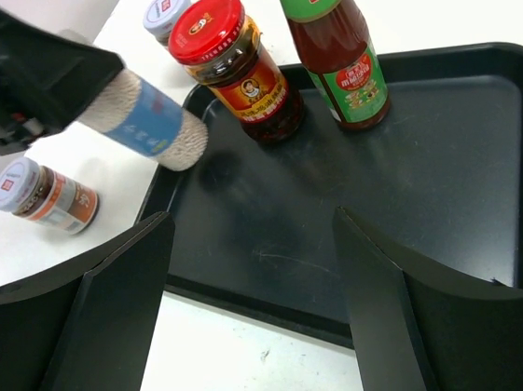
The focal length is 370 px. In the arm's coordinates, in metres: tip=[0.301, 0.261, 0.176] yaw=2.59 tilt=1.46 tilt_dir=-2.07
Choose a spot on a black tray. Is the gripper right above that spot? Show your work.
Black tray: pixel (468, 178)
Where the gripper would land: (358, 299)
Gap right in the image: about 0.094 m
Gap up in the image: about 0.074 m
Image right, in the arm's axes = (cos(yaw), sin(yaw)) = (cos(2.59), sin(2.59)) = (-0.852, 0.524)
Image up, in the arm's axes = (-sin(yaw), cos(yaw)) = (-0.524, -0.852)
Move = gap right * image right + gap up * image up = 0.094 * (-0.852, 0.524) + 0.074 * (-0.524, -0.852) = (-0.119, -0.014) m
Target = tip + move = (0.301, 0.261) + (-0.119, -0.014) = (0.182, 0.247) m
Distance to move = sqrt((-0.119)^2 + (-0.014)^2) = 0.120 m
Lined up (within 0.02 m)? 0.120 >= 0.02, so no
